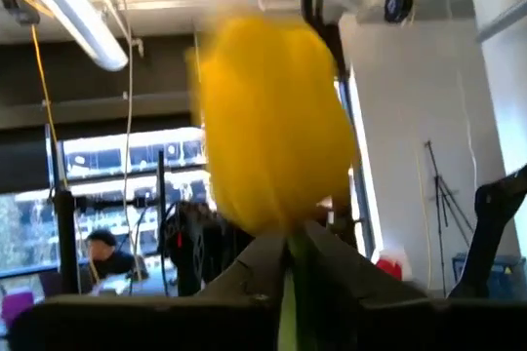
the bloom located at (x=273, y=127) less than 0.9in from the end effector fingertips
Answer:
nope
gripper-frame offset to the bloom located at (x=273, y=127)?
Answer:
left 0.3in; up 1.4in; forward 0.4in
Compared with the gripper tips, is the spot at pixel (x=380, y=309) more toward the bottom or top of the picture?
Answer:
bottom
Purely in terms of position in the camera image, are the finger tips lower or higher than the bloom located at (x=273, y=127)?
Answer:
lower
